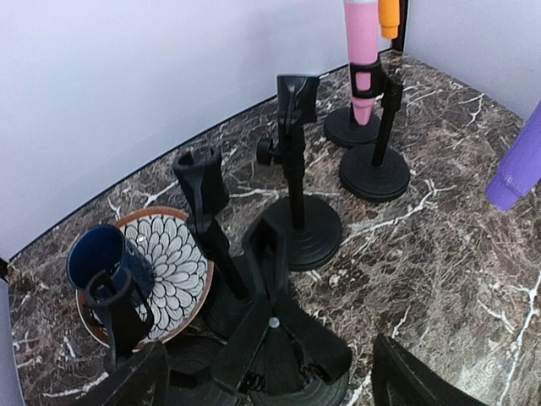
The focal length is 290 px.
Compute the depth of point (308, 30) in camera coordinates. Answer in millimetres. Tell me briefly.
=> 556 millimeters from the camera.
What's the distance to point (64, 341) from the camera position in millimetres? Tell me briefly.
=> 321 millimeters or so.
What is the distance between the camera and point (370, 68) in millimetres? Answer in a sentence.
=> I'd estimate 270 millimeters.
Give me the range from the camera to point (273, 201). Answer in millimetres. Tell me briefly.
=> Looks like 422 millimeters.
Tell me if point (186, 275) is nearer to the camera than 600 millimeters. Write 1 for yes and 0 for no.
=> 1
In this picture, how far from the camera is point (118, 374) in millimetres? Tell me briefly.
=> Maybe 66 millimeters.
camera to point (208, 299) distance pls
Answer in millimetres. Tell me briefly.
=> Estimated at 323 millimeters.
